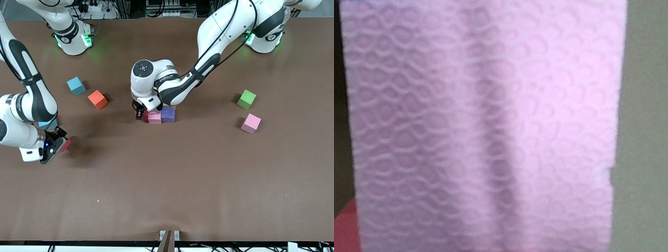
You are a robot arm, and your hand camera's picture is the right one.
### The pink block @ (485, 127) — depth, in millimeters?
Approximately 99 mm

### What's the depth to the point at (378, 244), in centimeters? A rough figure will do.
Approximately 10 cm

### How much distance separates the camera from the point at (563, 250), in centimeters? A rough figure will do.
Approximately 11 cm

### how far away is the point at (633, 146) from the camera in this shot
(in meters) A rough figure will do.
Approximately 0.17 m

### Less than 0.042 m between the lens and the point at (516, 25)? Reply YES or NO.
NO

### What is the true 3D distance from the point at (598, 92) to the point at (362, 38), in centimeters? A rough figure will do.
Approximately 5 cm

